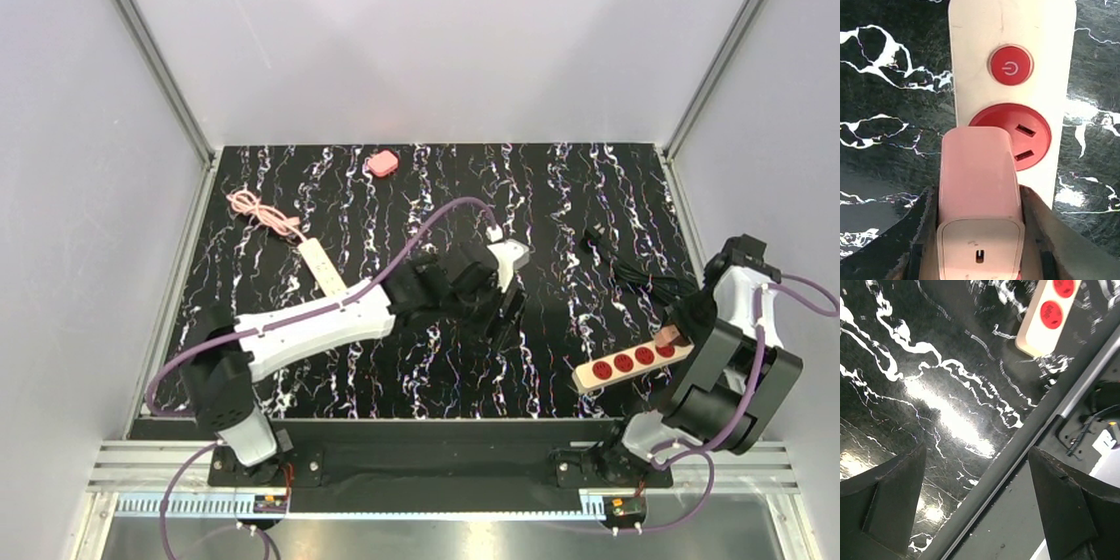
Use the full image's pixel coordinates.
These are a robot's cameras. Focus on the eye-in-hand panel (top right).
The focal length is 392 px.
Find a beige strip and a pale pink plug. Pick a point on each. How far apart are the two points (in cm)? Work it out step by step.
Beige strip: pixel (1011, 13), depth: about 13.7 cm
Pale pink plug: pixel (980, 191), depth: about 12.7 cm
Gap across the image: about 6.2 cm
Depth gap = 13.7 - 12.7 = 1.0 cm
Total distance = sqrt(gap across the image^2 + depth gap^2) = sqrt(6.2^2 + 1.0^2) = 6.3 cm
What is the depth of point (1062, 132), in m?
0.20
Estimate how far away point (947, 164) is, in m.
0.14
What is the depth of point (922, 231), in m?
0.10
